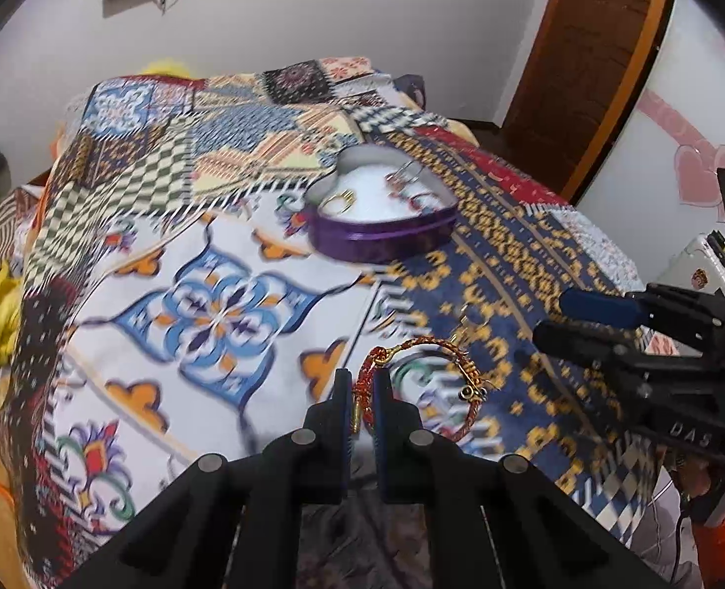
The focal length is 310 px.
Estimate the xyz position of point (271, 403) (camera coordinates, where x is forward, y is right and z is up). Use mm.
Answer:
(120, -39, -46)

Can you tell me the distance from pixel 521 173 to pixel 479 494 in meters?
0.344

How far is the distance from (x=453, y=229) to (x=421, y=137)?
0.555 feet

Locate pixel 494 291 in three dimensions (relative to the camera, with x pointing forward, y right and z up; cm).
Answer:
(18.2, 8.4, 0.2)

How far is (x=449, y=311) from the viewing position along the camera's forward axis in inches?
6.82

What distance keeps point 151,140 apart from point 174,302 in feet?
1.164

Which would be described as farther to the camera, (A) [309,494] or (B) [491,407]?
(B) [491,407]

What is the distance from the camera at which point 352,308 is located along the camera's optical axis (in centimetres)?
17.3

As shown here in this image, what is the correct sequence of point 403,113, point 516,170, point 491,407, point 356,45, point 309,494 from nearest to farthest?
point 309,494
point 491,407
point 516,170
point 403,113
point 356,45

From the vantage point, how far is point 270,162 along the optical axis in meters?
0.232

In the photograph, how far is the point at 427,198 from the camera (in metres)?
0.203

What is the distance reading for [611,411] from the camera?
131mm

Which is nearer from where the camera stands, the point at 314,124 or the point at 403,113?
the point at 314,124

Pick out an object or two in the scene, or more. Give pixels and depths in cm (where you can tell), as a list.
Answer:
- wooden door (591, 71)
- purple heart-shaped tin (384, 231): 17.4 cm
- gold ring (339, 200)

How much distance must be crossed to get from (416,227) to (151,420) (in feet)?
0.564

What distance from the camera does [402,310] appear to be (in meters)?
0.173

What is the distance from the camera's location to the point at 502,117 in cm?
173.6

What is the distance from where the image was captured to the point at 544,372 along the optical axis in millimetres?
152
